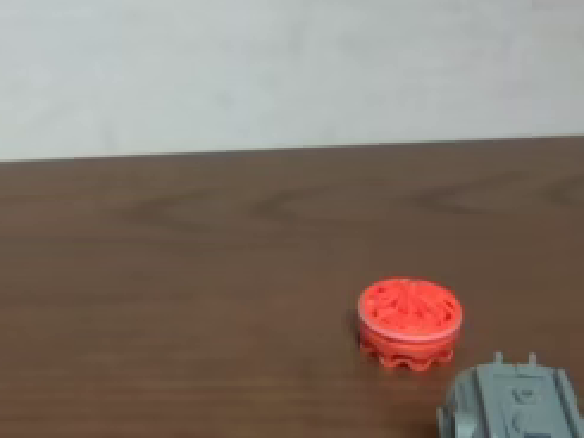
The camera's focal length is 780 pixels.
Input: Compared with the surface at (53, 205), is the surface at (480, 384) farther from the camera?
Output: No.
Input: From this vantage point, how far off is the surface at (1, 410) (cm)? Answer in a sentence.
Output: From the viewpoint of this photo, the surface at (1, 410) is 35.3 cm away.
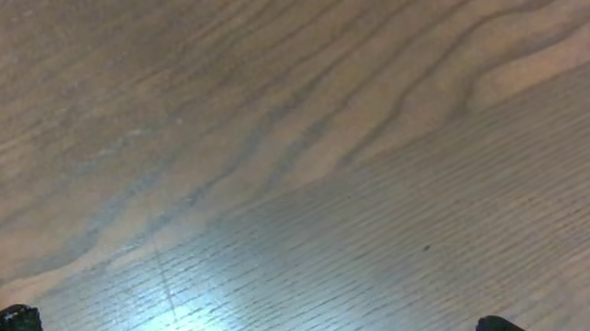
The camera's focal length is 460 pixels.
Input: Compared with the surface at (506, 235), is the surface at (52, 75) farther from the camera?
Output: No.
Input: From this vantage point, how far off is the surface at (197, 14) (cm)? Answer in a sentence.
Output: From the viewpoint of this photo, the surface at (197, 14) is 23.9 cm away.
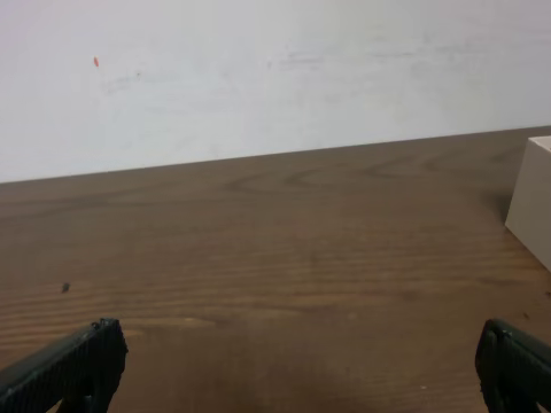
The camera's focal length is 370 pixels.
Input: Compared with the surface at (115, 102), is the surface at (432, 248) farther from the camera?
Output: No.
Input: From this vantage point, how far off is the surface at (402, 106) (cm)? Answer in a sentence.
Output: From the viewpoint of this photo, the surface at (402, 106) is 58.6 cm away.
